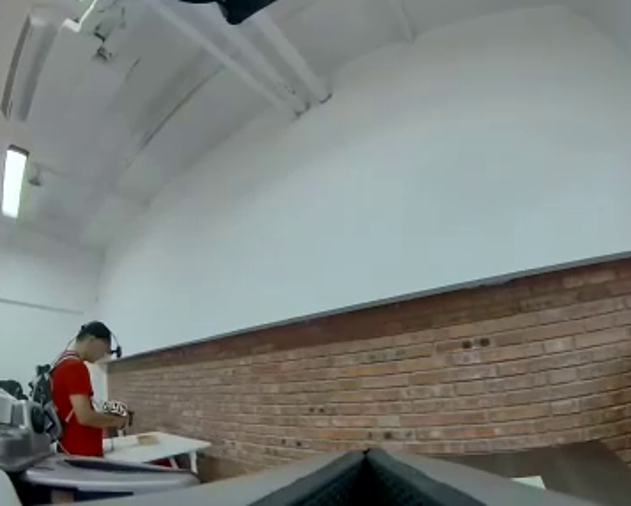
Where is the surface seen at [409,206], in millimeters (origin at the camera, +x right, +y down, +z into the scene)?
(392, -211, 1112)

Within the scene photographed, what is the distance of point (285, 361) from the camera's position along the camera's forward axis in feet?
4.530

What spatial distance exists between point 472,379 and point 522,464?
36.8 centimetres

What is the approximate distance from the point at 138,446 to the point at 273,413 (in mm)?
911

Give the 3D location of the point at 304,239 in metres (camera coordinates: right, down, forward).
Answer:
(-0.054, -0.068, 1.390)

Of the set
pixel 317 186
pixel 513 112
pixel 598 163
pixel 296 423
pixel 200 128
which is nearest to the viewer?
pixel 598 163

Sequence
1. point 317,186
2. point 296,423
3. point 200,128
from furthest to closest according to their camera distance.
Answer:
1. point 200,128
2. point 317,186
3. point 296,423

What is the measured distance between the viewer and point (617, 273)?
24.75 inches

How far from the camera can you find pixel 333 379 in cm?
118.0

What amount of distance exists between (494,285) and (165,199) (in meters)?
3.072

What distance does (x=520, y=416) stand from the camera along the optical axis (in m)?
0.668

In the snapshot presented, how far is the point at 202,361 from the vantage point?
1819 millimetres

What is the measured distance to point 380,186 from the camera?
123.4 centimetres

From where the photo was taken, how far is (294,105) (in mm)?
1790

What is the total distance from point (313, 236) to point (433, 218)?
1.940 ft

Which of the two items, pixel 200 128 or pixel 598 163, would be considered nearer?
pixel 598 163

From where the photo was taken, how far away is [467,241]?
912 millimetres

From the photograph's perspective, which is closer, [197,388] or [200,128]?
[197,388]

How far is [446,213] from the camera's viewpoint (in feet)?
3.286

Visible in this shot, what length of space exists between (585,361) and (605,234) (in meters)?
0.478

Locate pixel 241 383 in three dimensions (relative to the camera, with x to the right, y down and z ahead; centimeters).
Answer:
(-48.5, 77.6, 152.6)

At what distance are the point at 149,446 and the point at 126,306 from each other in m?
1.868

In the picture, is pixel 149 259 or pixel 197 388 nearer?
pixel 197 388
